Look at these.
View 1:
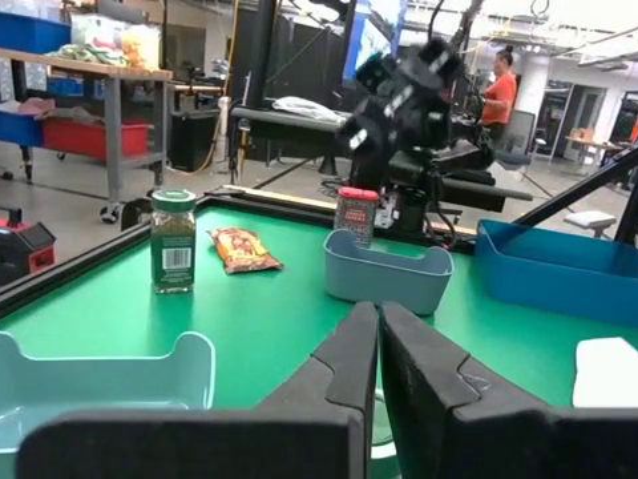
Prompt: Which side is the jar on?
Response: left

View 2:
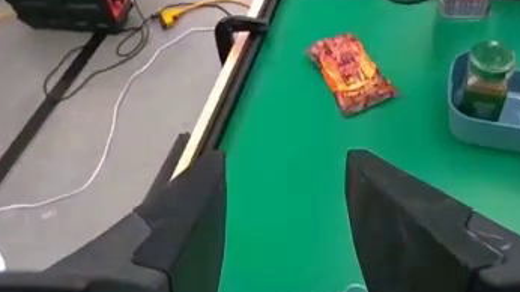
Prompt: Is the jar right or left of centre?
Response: right

